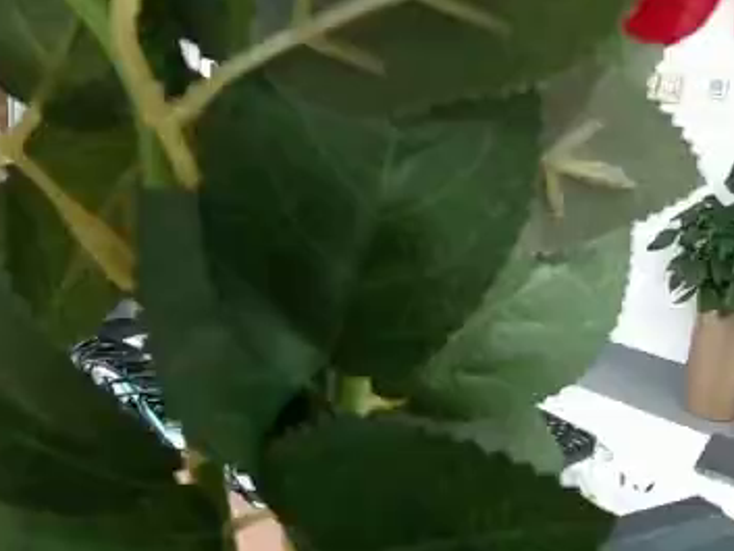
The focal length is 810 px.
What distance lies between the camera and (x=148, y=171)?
7.2cm

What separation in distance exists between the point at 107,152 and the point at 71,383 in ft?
0.090

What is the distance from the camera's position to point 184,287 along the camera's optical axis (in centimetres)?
7.0

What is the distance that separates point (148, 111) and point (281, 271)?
0.018 metres

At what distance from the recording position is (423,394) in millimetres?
83

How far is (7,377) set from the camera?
6.8 cm

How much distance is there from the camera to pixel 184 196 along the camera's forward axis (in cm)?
7.0

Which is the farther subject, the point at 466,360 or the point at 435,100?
the point at 466,360

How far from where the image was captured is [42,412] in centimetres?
7.0

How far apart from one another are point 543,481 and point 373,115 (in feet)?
0.105

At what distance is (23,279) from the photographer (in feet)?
0.289

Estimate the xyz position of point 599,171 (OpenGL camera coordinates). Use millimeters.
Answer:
(25, 11, -84)

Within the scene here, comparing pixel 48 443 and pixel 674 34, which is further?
pixel 674 34

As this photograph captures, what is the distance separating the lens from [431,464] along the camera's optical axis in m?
0.065

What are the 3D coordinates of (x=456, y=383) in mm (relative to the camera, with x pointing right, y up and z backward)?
(9, -11, -85)

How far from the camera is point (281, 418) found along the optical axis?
0.073 m

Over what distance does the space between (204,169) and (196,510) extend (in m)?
0.032

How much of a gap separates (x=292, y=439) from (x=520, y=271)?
3.2 cm

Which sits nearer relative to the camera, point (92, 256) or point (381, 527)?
point (381, 527)

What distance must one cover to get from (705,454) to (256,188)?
3.986 feet

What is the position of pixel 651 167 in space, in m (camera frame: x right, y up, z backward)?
(0.030, 0.011, -0.084)
